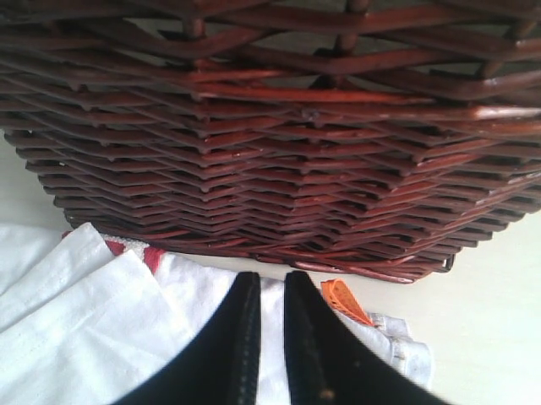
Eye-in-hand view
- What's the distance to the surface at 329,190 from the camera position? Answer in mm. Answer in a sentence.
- The surface at 329,190 lies at roughly 199 mm from the camera.
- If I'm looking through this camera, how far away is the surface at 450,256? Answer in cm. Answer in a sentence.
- The distance from the camera to the surface at 450,256 is 28.4 cm.
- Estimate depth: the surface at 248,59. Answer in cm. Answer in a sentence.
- The surface at 248,59 has a depth from the camera of 12.9 cm.
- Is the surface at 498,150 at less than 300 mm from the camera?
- Yes.
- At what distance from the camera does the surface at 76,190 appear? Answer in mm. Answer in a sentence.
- The estimated depth of the surface at 76,190 from the camera is 239 mm.
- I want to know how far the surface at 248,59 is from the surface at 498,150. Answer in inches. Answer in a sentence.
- From the surface at 248,59 to the surface at 498,150 it is 4.0 in.
